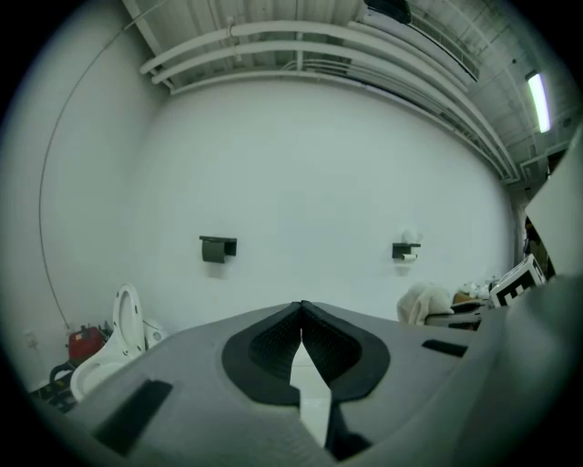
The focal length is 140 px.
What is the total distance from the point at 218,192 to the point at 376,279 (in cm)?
110.3

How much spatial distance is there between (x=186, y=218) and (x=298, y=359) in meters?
0.962

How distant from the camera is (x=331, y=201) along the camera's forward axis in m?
0.776

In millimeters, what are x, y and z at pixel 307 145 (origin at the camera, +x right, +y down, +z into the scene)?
(78, -569, 794)

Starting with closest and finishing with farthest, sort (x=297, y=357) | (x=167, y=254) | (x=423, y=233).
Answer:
(x=297, y=357) < (x=167, y=254) < (x=423, y=233)

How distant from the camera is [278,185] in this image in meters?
0.768

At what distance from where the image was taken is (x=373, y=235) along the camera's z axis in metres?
0.775

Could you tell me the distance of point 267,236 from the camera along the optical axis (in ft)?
2.452

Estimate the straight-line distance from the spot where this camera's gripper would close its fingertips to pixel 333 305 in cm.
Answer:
75.1

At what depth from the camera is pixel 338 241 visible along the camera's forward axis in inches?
30.05

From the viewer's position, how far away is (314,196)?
773 mm

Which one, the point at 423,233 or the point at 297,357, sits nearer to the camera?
the point at 297,357

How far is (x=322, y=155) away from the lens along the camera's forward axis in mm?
793

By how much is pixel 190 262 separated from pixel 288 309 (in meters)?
0.895

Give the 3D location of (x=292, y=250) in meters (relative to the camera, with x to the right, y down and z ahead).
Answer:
(-0.013, 0.089, 0.748)

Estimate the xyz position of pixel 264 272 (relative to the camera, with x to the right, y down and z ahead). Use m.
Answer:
(-0.169, 0.210, 0.733)

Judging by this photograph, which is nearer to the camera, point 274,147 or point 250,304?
point 250,304

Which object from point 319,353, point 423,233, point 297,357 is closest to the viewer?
point 319,353

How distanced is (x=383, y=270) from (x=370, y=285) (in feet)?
0.408

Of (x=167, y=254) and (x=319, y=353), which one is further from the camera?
(x=167, y=254)

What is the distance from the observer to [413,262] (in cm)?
77.8

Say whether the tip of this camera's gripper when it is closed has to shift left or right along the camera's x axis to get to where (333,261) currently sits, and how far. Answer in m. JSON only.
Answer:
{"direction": "right", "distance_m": 0.209}

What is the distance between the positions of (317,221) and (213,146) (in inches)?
34.00

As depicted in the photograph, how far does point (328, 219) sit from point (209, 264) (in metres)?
0.738

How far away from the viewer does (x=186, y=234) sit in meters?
0.727

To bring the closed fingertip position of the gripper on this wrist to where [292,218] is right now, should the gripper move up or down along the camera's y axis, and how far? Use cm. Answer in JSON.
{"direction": "up", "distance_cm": 14.0}

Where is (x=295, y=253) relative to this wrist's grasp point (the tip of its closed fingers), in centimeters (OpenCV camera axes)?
(-0.6, 5.1, 63.8)
